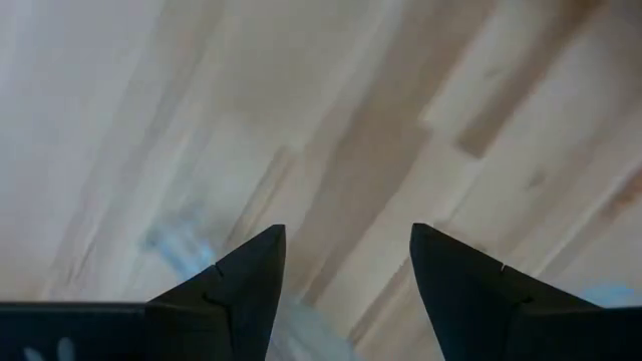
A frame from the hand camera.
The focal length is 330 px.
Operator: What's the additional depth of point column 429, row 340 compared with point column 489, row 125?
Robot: It's 5.0 cm farther away.
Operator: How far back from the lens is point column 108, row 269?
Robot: Around 18.4 cm.
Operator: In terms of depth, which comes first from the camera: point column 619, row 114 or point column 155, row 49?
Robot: It's point column 155, row 49.
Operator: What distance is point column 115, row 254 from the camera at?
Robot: Maybe 18.2 cm.
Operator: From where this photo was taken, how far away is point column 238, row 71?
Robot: 15.5 cm or so.
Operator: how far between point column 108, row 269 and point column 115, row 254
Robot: It's about 1.1 cm.
